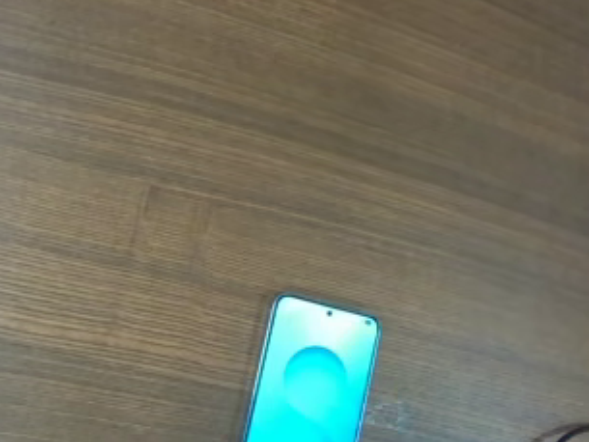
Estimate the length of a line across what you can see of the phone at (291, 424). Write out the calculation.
Actual size ≈ 7.0 cm
Opposite edges: (247, 415), (357, 438)
Apparent size = √((357 - 247)² + (438 - 415)²) = 112 px
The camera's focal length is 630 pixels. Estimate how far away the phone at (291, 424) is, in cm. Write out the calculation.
Depth = focal length × actual size / apparent size = 630 × 7.0 / 112 = 39.4 cm
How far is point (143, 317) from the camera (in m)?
0.358
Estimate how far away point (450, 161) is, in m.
0.415
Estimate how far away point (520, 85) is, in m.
0.433
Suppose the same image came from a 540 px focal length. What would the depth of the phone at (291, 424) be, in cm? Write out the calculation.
Depth = focal length × actual size / apparent size = 540 × 7.0 / 112 = 33.8 cm
